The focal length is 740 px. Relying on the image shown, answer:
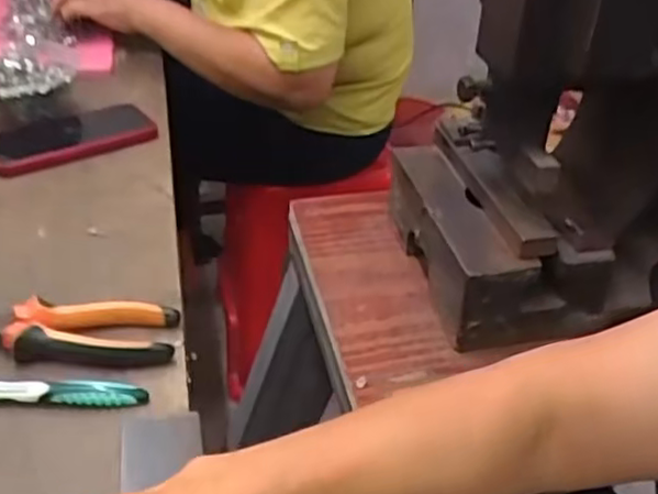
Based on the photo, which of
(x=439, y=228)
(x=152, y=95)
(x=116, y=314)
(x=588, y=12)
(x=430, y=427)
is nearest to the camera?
(x=430, y=427)

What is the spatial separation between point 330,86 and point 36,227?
50.1cm

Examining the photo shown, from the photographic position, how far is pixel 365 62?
1.090 m

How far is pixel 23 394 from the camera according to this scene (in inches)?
19.70

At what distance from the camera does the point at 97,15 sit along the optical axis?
3.340 ft

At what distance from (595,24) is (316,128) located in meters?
0.716

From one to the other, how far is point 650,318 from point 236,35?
729 millimetres

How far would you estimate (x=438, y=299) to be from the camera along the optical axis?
62.7 centimetres

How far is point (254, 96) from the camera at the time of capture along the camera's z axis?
102.5 cm

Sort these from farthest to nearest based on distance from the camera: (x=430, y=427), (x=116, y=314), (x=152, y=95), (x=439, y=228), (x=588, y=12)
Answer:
(x=152, y=95), (x=439, y=228), (x=116, y=314), (x=588, y=12), (x=430, y=427)

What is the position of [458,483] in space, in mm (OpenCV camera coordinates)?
(70, 128, 401)

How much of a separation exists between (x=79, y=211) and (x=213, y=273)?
3.679 ft

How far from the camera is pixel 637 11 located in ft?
1.614

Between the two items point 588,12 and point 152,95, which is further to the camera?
point 152,95

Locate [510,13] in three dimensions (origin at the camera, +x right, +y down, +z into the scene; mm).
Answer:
(147, -189, 599)

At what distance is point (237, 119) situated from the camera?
111.7 cm

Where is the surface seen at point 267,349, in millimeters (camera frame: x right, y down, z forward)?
(-73, 122, 893)

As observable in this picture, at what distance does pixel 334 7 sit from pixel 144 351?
0.620 meters

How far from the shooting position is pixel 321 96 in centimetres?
105.4

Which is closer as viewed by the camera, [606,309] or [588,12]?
[588,12]

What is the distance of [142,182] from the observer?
73.8 cm

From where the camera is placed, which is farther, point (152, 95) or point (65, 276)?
point (152, 95)

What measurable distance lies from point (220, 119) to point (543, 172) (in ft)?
2.116
